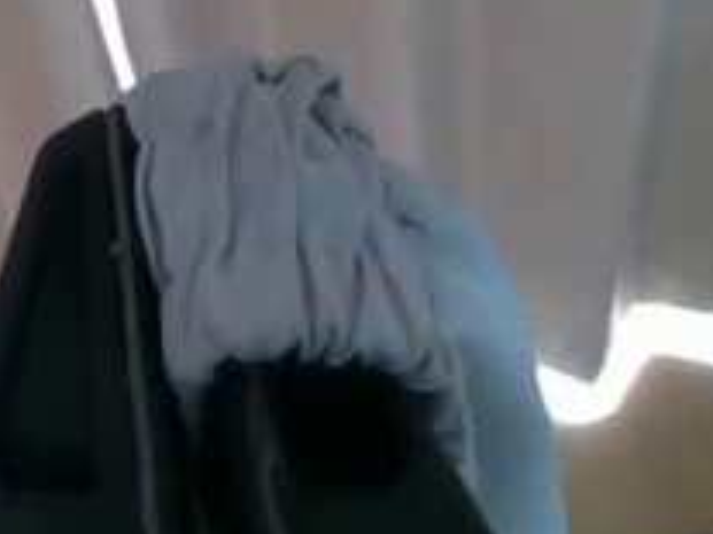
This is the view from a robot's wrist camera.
Between the surface at column 518, row 80 and the surface at column 638, row 487, the one that lies farther from the camera is the surface at column 638, row 487.
The surface at column 618, row 428 is at a depth of 125 cm.
For the surface at column 173, row 32 versus the surface at column 669, row 132, closer to the camera is the surface at column 173, row 32.
The 3D distance between the surface at column 618, row 428 and the surface at column 518, row 80 comes to 48 cm.
Looking at the surface at column 456, row 8 and the surface at column 628, row 273, what sits nearer the lens is the surface at column 456, row 8.
Between the surface at column 173, row 32 and the surface at column 669, row 132, the distance is 45 cm.
